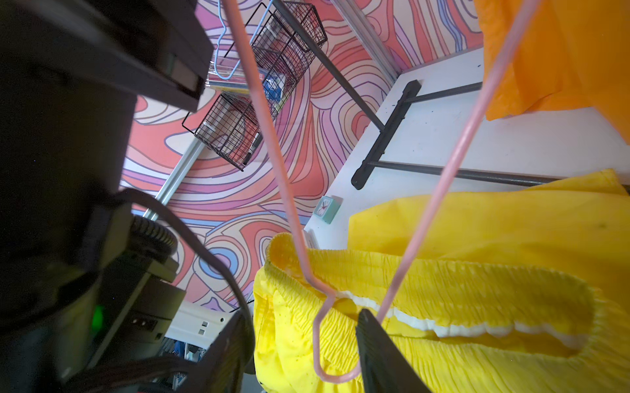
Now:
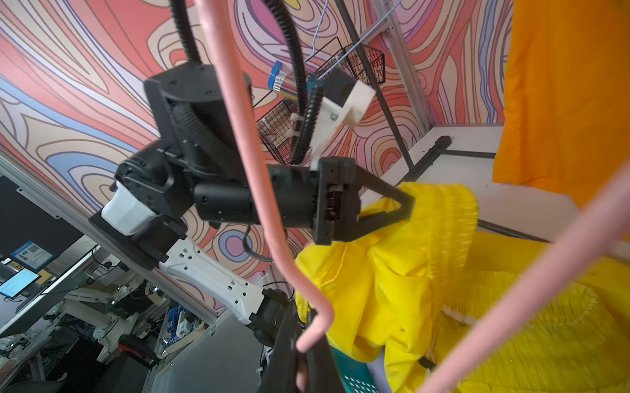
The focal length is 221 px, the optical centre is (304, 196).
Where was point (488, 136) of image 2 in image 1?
[460, 67]
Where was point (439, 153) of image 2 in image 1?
[409, 103]
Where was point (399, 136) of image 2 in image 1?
[359, 99]
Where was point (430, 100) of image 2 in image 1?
[390, 44]
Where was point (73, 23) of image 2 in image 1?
out of view
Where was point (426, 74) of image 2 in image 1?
[378, 16]
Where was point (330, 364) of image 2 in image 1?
on the gripper
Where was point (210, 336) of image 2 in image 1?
hidden
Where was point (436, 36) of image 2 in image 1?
out of view
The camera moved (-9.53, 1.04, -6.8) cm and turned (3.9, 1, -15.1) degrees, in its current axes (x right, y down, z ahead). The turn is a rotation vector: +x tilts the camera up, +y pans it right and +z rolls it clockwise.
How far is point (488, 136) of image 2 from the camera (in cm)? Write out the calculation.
Same point in image 1: (460, 67)
Lens distortion: small, but non-square pixels can throw off triangulation
Estimated depth ≈ 61.3 cm
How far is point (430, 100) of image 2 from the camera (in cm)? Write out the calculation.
Same point in image 1: (390, 44)
Lens distortion: small, but non-square pixels can throw off triangulation
Estimated depth ≈ 78.9 cm
